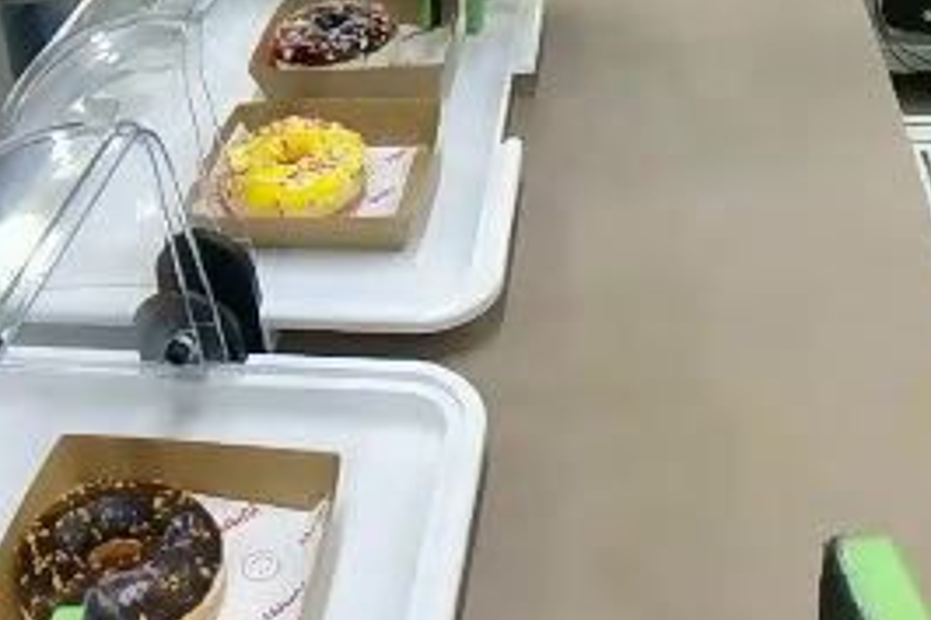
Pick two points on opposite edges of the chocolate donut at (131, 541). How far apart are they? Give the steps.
Real size ≈ 8.9 cm
Opposite edges: (19, 567), (222, 567)
Apparent size = 222 - 19 = 203 px
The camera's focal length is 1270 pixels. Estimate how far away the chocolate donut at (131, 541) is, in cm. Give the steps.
Distance from the camera = focal length × real size / apparent size = 1270 × 8.9 / 203 = 55.7 cm
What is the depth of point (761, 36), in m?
0.918
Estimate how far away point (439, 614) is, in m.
0.499
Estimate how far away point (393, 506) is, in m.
0.571
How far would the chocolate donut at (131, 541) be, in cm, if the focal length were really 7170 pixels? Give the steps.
Distance from the camera = focal length × real size / apparent size = 7170 × 8.9 / 203 = 314.3 cm
